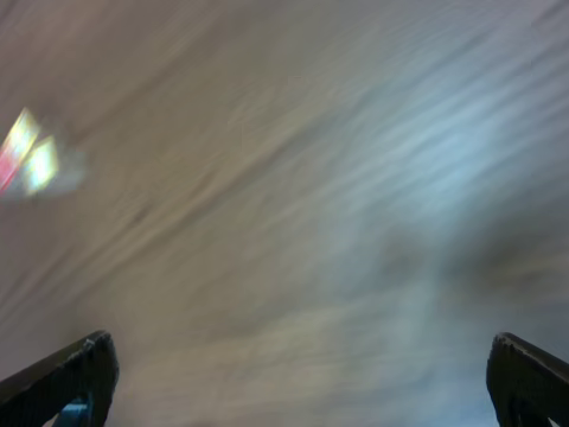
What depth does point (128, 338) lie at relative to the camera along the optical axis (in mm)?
333

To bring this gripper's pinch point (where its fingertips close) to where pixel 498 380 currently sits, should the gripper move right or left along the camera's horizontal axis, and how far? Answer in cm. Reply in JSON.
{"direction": "right", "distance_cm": 4.7}

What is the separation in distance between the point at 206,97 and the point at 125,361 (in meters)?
0.233

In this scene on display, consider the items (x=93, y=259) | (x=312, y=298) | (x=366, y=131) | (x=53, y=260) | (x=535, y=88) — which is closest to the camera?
(x=535, y=88)

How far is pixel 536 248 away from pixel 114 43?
0.345m

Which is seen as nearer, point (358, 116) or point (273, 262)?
point (358, 116)

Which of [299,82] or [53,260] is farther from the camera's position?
[53,260]

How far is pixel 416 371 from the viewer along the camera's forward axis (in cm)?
22.9

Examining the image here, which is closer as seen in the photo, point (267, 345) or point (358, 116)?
point (358, 116)

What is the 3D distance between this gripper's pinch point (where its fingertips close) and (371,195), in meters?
0.157

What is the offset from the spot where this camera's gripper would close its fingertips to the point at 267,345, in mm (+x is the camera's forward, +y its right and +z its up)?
(179, -16, -59)

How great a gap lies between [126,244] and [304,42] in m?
0.216

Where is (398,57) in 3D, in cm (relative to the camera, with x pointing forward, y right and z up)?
(22.5, 6.8, 9.3)

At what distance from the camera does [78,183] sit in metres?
0.351

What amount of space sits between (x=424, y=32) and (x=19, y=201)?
1.301ft

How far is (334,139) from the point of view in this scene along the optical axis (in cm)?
24.5

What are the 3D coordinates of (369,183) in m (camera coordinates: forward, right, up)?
(0.236, 0.053, 0.019)

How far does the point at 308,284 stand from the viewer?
0.845ft

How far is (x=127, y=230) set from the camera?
12.90 inches

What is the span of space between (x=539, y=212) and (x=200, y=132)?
0.745 ft

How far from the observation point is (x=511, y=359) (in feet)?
0.272

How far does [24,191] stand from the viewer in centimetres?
37.5

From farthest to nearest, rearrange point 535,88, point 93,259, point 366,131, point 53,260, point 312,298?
point 53,260 > point 93,259 > point 312,298 > point 366,131 > point 535,88

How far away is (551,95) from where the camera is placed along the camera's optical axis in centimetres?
19.2

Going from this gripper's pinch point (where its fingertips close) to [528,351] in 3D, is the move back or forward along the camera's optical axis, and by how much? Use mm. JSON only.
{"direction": "back", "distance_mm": 17}

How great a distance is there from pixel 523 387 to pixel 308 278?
0.182m

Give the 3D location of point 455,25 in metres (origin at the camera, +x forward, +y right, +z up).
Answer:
(0.211, 0.097, 0.106)
